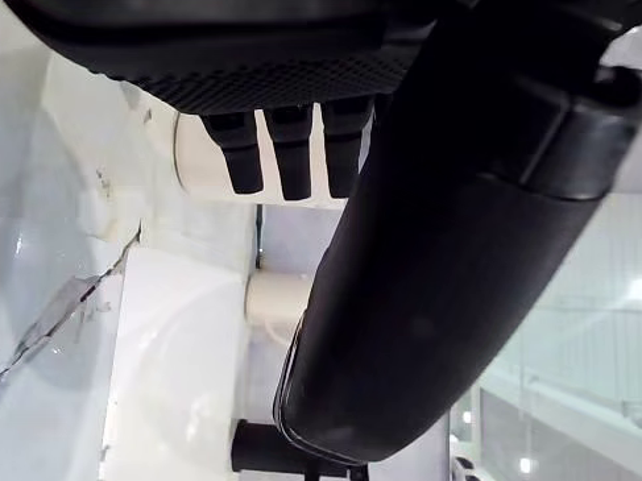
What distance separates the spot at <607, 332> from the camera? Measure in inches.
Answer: I'd estimate 27.8 inches.
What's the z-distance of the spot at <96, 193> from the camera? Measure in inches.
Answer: 7.4 inches from the camera.
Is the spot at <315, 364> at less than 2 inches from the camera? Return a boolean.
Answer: false
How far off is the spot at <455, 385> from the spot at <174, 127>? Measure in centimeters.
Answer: The distance is about 26.8 centimeters.
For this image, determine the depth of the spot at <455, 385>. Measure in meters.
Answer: Depth: 0.062 meters.
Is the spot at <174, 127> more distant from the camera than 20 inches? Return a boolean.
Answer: false
